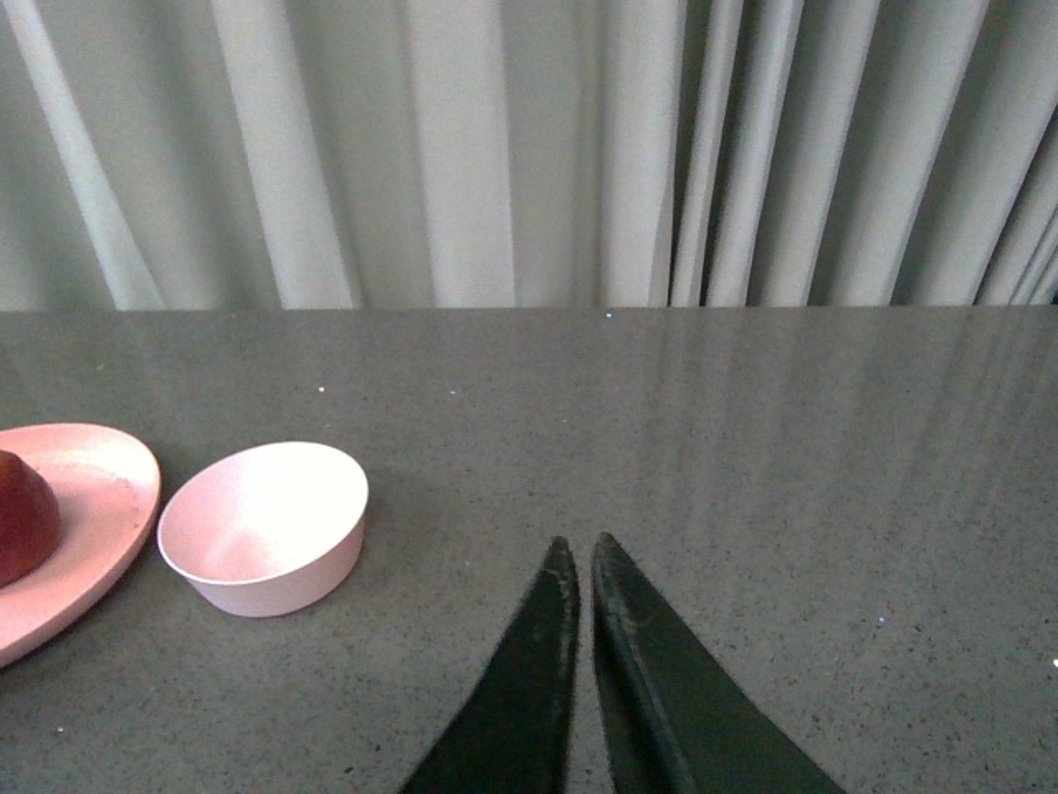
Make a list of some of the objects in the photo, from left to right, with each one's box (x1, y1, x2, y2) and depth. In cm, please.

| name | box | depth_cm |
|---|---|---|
| white curtain | [0, 0, 1058, 309] | 62.7 |
| pink plate | [0, 423, 160, 668] | 46.6 |
| red apple | [0, 450, 60, 587] | 38.8 |
| pink bowl | [159, 442, 369, 617] | 42.6 |

